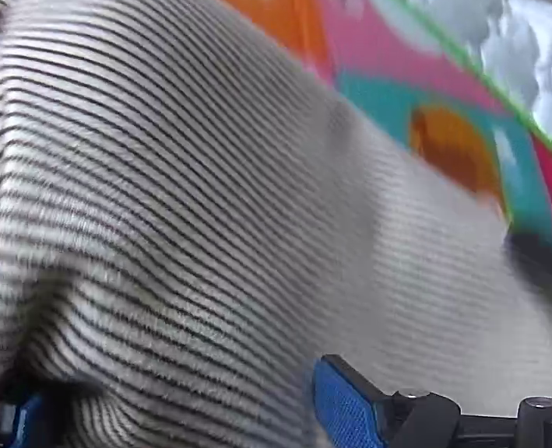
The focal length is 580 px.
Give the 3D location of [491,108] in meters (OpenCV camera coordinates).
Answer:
(0.147, -0.076, 0.369)

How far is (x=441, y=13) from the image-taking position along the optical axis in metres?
0.406

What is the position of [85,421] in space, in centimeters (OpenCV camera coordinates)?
(-3.9, 4.1, 11.2)

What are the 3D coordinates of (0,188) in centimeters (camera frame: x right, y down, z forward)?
(-5.2, -0.7, 10.2)

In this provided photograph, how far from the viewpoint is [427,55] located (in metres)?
0.339

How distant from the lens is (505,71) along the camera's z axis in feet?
1.449

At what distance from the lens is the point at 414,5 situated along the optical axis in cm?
38.2

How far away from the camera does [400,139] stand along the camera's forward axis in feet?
0.951

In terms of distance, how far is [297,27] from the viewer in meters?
0.274

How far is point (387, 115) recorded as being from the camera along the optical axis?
0.951 ft

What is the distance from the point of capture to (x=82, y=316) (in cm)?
10.9

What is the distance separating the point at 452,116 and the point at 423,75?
2.9cm

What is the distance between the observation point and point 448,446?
0.082 meters
